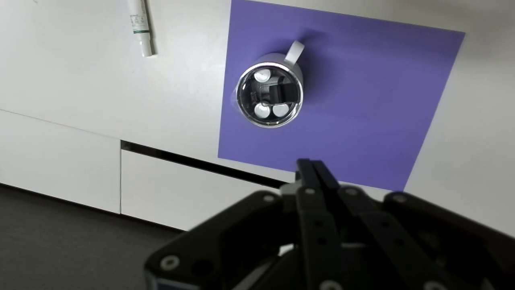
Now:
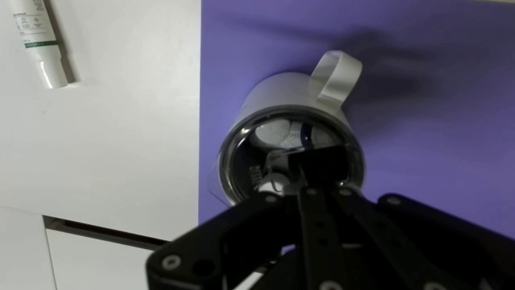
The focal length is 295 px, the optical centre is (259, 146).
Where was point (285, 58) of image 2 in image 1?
[273, 45]
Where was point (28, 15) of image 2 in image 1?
[138, 16]
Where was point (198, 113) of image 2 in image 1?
[223, 75]
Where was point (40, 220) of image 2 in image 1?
[118, 143]
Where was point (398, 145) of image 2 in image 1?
[336, 98]
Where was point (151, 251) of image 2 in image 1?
[186, 166]
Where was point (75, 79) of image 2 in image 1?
[155, 53]
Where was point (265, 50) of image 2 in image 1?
[263, 40]
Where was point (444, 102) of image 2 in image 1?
[359, 73]
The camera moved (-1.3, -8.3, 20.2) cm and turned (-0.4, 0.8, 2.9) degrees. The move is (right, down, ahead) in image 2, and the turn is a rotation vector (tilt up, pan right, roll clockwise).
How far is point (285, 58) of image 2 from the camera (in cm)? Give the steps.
Match in image 1: (273, 45)
Lens distortion: small
With the camera's turn undone = (273, 45) rotated by (0.4, -0.8, -2.9) degrees = (264, 42)
Shift in x = 264 - 285 = -21 px
Pixels from centre = 264 - 259 = 5 px
Depth = (focal length * move right - pixels from centre * move ahead) / shift = (295 * (-1.3) - 5 * 20.2) / (-21) = (-383.5 - 101) / (-21) = -484.5 / (-21) = 23.1 cm
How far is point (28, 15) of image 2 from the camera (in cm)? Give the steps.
Match in image 1: (138, 16)
Lens distortion: small
With the camera's turn undone = (138, 16) rotated by (0.4, -0.8, -2.9) degrees = (126, 19)
Shift in x = 126 - 28 = 98 px
Pixels from centre = 126 - 259 = -133 px
Depth = (focal length * move right - pixels from centre * move ahead) / shift = (295 * (-1.3) - (-133) * 20.2) / 98 = (-383.5 - (-2686.6)) / 98 = 2303.1 / 98 = 23.5 cm
